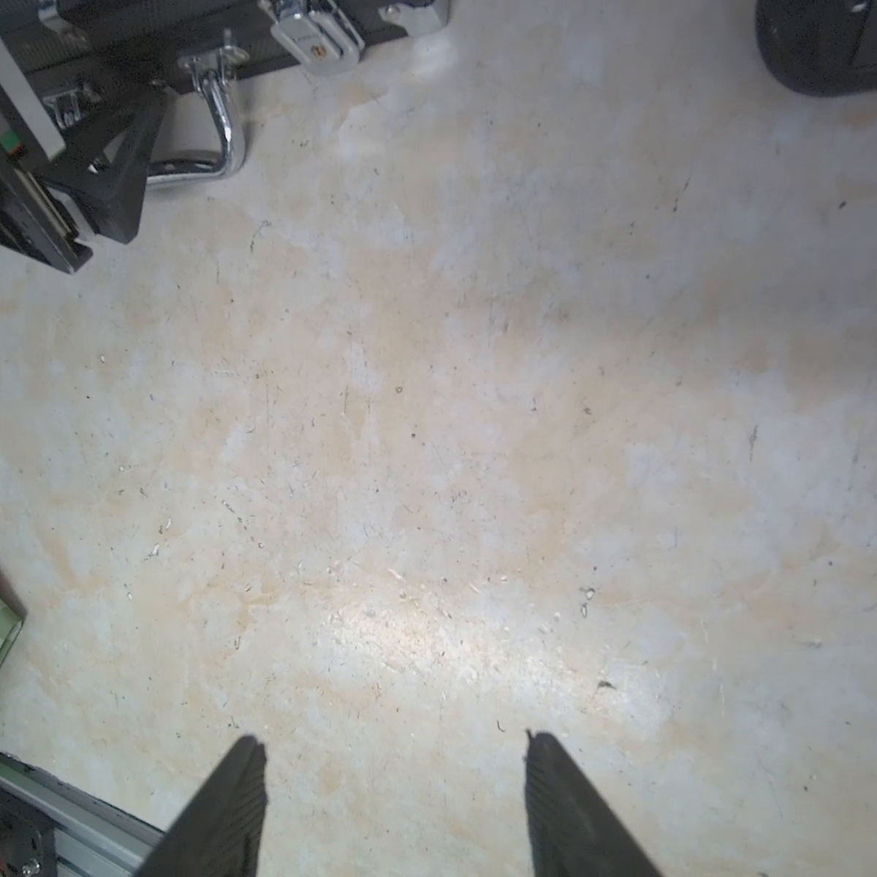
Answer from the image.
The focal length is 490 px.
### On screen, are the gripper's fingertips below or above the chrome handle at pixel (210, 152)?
Below.

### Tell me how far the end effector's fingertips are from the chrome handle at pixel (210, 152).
257 mm.

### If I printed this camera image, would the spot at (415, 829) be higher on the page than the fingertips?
No.

